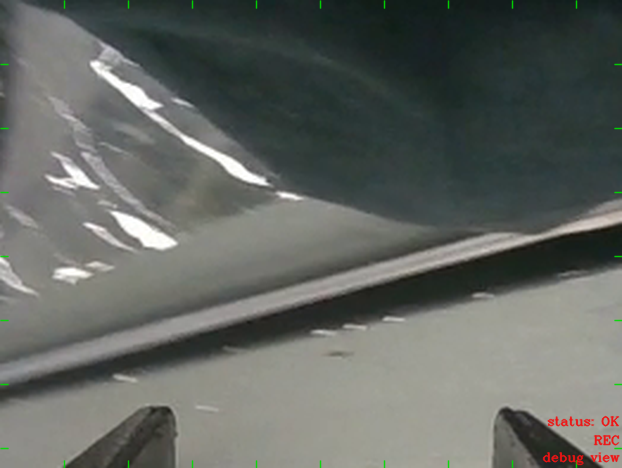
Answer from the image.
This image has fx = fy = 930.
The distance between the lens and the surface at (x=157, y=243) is 244 mm.
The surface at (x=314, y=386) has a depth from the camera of 269 mm.
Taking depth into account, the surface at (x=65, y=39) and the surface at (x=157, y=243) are 63 mm apart.
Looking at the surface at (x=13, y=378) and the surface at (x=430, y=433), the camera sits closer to the surface at (x=430, y=433).
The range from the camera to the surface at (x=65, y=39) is 200 mm.
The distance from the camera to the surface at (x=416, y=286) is 232 mm.
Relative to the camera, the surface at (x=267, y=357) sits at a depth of 266 mm.
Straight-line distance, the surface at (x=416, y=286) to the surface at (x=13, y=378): 181 mm.
